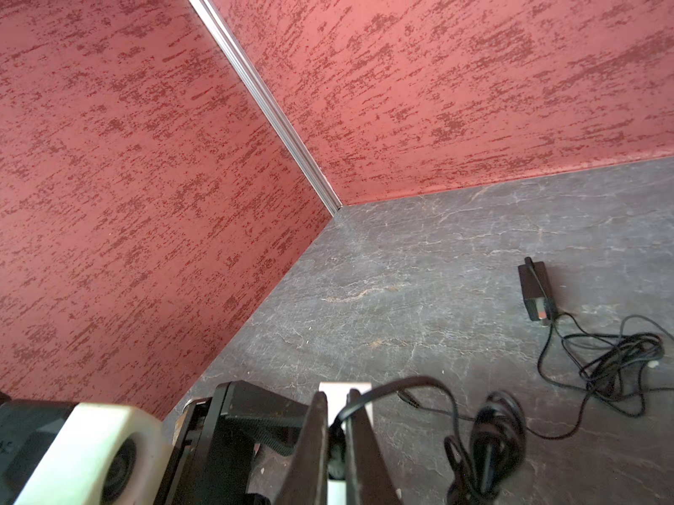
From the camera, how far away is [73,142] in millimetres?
541

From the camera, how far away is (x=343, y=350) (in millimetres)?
446

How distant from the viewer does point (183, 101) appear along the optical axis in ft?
2.153

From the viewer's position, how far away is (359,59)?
1.765 ft

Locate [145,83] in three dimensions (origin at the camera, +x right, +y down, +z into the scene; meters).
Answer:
(-0.421, -0.350, 0.609)

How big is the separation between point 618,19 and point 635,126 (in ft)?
0.431

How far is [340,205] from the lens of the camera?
920 millimetres

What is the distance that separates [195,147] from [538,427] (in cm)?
76.8

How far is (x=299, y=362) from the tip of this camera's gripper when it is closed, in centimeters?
41.5

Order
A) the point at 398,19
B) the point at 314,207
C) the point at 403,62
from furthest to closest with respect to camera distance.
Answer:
the point at 314,207 → the point at 403,62 → the point at 398,19

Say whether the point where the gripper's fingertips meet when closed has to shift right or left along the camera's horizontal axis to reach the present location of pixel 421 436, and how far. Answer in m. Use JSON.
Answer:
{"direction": "right", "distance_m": 0.089}

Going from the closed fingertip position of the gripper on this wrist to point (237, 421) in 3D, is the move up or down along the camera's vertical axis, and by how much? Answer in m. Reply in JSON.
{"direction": "down", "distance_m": 0.041}

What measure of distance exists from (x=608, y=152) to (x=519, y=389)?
1.212ft

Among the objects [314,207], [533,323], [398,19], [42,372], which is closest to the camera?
[533,323]

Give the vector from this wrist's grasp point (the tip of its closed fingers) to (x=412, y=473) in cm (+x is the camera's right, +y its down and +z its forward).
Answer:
(7.5, 15.1, 18.4)

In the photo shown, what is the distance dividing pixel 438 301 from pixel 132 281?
620 mm

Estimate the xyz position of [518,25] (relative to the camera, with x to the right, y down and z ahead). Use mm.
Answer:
(241, -284, 374)

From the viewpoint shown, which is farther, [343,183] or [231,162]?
[343,183]

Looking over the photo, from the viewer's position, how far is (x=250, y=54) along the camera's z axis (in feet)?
2.308

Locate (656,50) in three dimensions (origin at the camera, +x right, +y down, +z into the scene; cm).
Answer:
(36.3, -21.5, 32.3)

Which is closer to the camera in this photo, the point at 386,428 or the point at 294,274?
the point at 386,428

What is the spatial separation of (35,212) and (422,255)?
2.334 feet

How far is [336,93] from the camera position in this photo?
0.630 metres

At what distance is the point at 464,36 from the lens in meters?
0.418

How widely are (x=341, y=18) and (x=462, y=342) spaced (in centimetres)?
54.4

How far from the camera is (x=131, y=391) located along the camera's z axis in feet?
2.016

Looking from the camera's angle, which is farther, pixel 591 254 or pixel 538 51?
pixel 538 51
